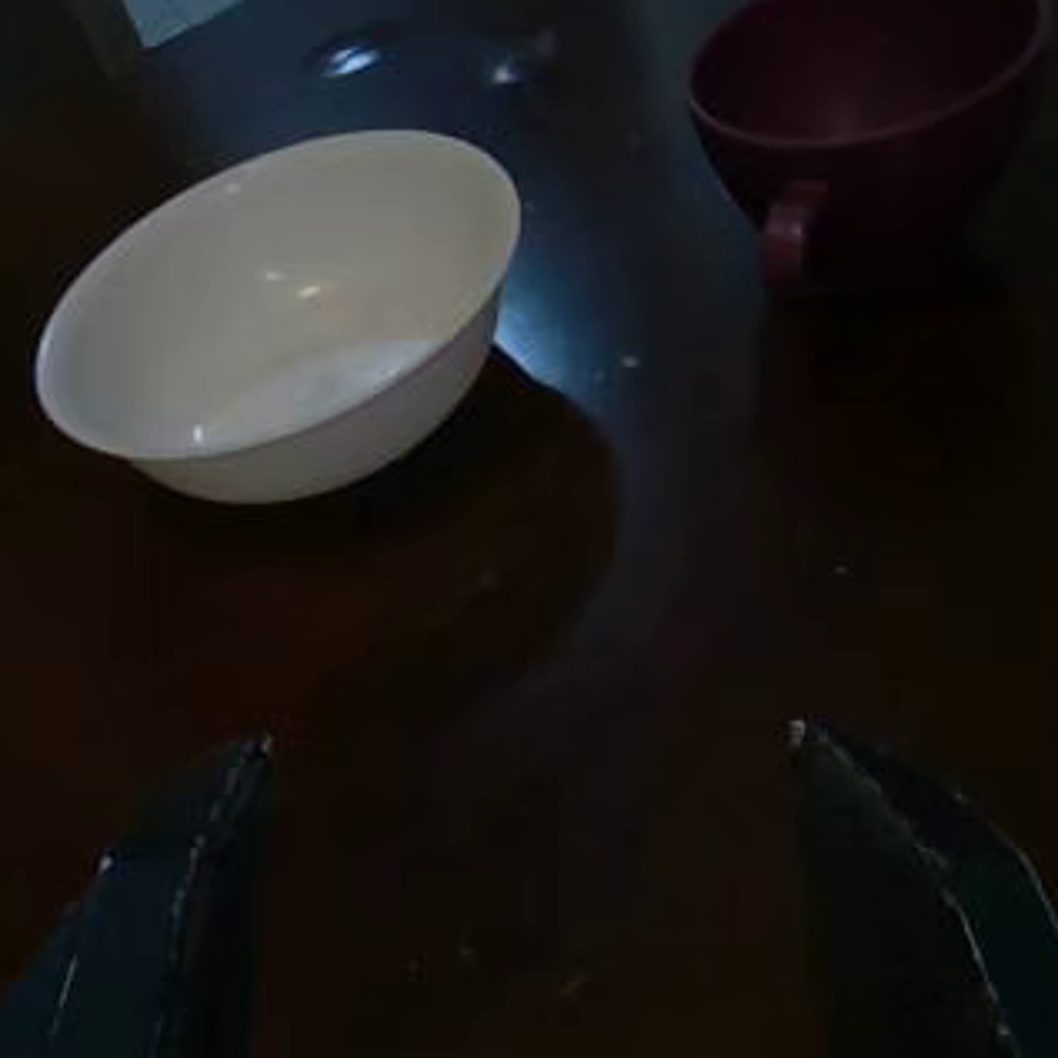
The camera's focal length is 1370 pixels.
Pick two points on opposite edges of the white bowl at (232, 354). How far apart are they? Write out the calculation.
True size ≈ 14.2 cm
Edge pixels: (70, 436), (518, 212)
Apparent size = √((518 - 70)² + (436 - 212)²) = 501 px
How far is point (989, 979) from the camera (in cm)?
7.4
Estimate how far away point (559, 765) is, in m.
0.318
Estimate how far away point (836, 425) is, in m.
0.363
